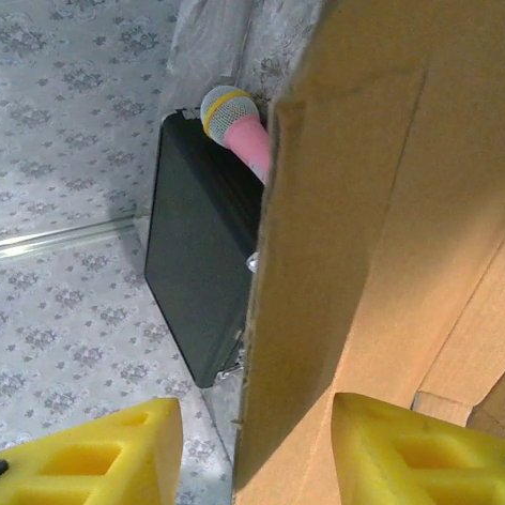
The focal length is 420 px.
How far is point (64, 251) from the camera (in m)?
0.814
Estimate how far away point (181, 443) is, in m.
0.094
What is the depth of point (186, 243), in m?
0.444
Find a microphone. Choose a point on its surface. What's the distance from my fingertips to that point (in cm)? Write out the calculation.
Where the fingertips would meet: pixel (257, 415), depth ≈ 9.3 cm
Microphone: pixel (231, 122), depth ≈ 35.9 cm
Ahead = object depth − fingertip depth = 35.9 − 9.3 = 26.6 cm
Right of the fingertips ≈ -1.9 cm
Down from the fingertips ≈ -15.1 cm
Distance = √(ahead² + right² + down²) = √(26.6² + (-1.9)² + (-15.1)²) = 30.6 cm
